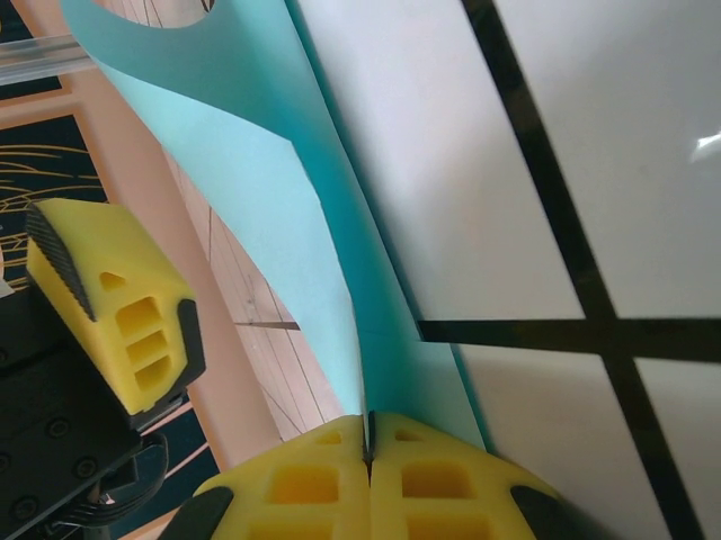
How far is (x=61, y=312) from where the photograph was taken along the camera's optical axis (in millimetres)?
129

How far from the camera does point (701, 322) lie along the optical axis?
0.034 metres

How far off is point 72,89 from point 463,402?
2.832 ft

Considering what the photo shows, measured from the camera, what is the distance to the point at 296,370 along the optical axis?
9.95 inches

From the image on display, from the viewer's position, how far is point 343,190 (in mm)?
84

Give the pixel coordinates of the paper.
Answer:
(287, 191)

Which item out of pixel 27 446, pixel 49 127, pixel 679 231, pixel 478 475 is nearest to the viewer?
pixel 679 231

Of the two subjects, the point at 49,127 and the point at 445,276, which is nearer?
the point at 445,276

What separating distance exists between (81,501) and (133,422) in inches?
1.80

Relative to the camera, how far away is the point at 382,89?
6.3cm

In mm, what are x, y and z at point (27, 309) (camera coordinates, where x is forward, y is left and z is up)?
(147, 111, -12)

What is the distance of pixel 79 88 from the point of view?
716 mm

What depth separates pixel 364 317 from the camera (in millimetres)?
94

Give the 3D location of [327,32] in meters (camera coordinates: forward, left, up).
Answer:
(0.072, 0.005, 0.039)

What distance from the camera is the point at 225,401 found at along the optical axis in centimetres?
72.7

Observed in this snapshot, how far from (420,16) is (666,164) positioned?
32 mm

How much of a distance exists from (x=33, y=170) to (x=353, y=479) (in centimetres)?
83.2

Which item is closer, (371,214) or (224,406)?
(371,214)
